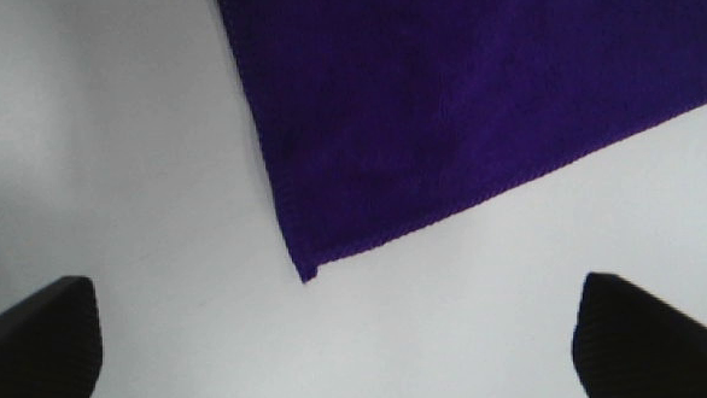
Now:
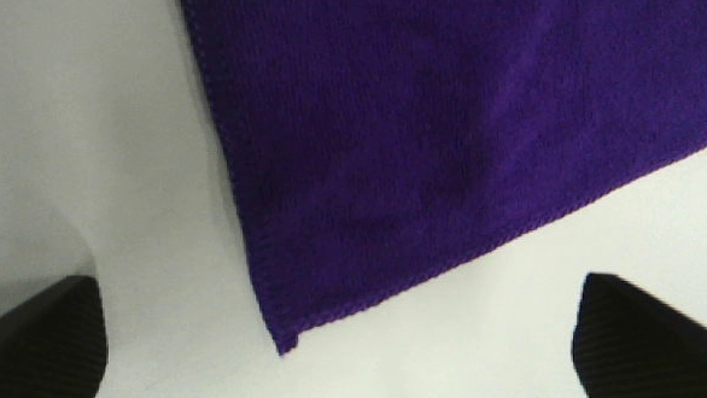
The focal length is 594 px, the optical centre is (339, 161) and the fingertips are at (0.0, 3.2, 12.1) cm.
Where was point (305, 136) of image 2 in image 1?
[316, 106]
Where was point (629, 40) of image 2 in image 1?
[594, 22]
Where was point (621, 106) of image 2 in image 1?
[591, 79]
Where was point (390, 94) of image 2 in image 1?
[384, 72]
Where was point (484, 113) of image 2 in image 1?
[464, 87]
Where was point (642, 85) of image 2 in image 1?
[610, 60]
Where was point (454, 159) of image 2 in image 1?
[441, 125]
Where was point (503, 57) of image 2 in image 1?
[479, 39]
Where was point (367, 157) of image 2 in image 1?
[367, 122]
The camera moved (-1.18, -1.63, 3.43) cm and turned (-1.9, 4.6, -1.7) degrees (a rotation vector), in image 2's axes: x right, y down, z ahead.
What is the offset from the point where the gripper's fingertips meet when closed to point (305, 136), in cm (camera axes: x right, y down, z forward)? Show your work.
Same point in image 1: (316, 106)
Lens distortion: small
Without the rotation = (316, 106) rotated by (1.9, -4.6, 1.7) degrees = (270, 84)
Shift in y = 84 - 136 = -52 px
Pixels from centre = 84 - 161 = -77 px
Depth = (focal length * move down - pixels from centre * move ahead) / shift = (594 * (-1.63) - (-77) * 3.43) / (-52) = (-968.22 - (-264.11)) / (-52) = -704.11 / (-52) = 13.5 cm
Right of the camera = (x - centre x) * depth / focal length = (305 - 339) * 13.5 / 594 = -0.8 cm
Down from the camera = (y - centre y) * depth / focal length = (136 - 161) * 13.5 / 594 = -0.6 cm
From the fingertips = (right, down, depth) - fingertips = (-0.8, -0.6, 13.5) - (0.0, 3.2, 12.1) = (-0.8, -3.8, 1.4) cm
Would the fingertips close on that exact spot? no
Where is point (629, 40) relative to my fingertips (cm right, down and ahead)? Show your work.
Same point in image 1: (594, 22)
Lens distortion: small
Without the rotation = (594, 22) rotated by (1.9, -4.6, 1.7) degrees = (545, 12)
Shift in x = 545 - 629 = -84 px
Pixels from centre = 545 - 339 = 206 px
Depth = (focal length * move right - pixels from centre * move ahead) / shift = (594 * (-1.18) - 206 * 3.43) / (-84) = (-700.92 - 706.58) / (-84) = -1407.5 / (-84) = 16.8 cm
Right of the camera = (x - centre x) * depth / focal length = (629 - 339) * 16.8 / 594 = 8.2 cm
Down from the camera = (y - centre y) * depth / focal length = (40 - 161) * 16.8 / 594 = -3.4 cm
From the fingertips = (right, down, depth) - fingertips = (8.2, -3.4, 16.8) - (0.0, 3.2, 12.1) = (8.2, -6.6, 4.7) cm
Would the fingertips close on that exact spot? no
